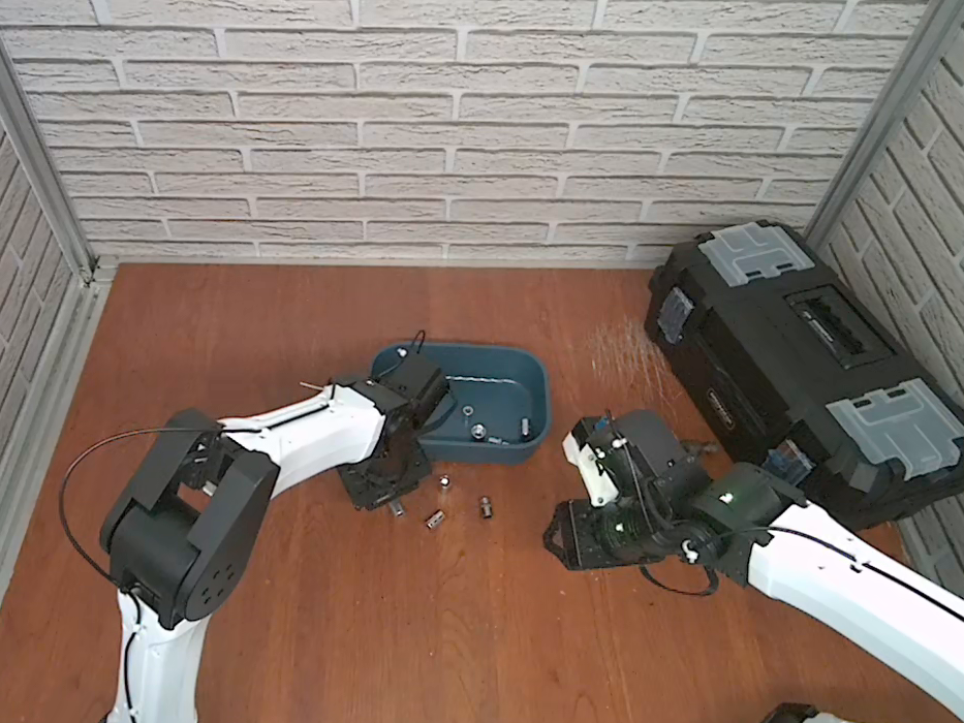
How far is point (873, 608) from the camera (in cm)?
48.6
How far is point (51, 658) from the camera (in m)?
0.844
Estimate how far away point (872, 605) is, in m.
0.486
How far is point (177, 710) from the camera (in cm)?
62.8
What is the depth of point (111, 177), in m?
1.139
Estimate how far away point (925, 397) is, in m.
0.854
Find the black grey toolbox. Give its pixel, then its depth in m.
(755, 321), 0.945 m
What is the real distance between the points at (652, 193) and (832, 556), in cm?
75.7
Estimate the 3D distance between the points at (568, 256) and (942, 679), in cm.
87.7
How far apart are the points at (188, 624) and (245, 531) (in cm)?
8.3
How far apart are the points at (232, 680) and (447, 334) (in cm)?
56.2
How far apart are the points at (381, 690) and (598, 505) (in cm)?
32.5
